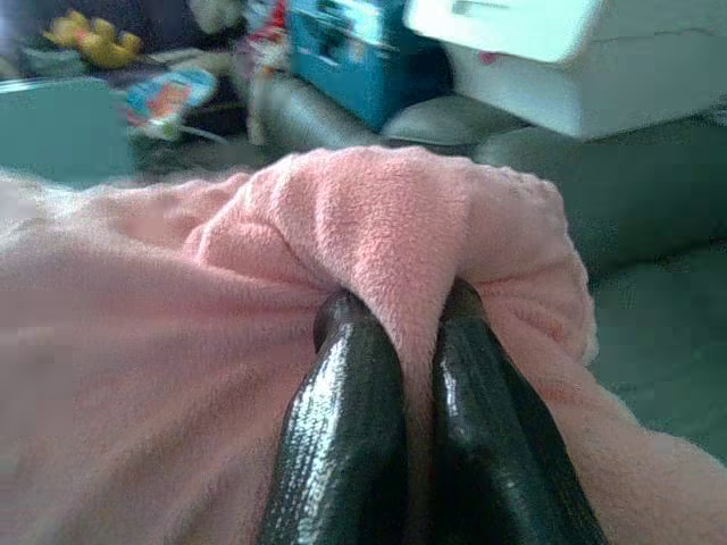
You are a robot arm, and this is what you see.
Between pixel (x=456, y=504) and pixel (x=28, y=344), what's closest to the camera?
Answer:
Pixel (x=456, y=504)
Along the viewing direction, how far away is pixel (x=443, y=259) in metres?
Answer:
0.08 m
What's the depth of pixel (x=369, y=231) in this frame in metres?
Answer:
0.08 m
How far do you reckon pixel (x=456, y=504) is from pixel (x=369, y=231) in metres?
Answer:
0.04 m
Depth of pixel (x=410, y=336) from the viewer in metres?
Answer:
0.07 m
